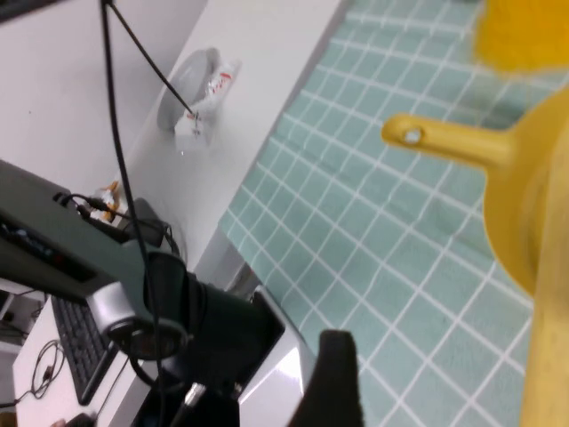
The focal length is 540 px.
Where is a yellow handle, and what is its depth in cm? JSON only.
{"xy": [484, 149], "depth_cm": 38.6}
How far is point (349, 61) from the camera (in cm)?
64.2
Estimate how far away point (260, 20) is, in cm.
87.8
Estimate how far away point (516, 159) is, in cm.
37.7
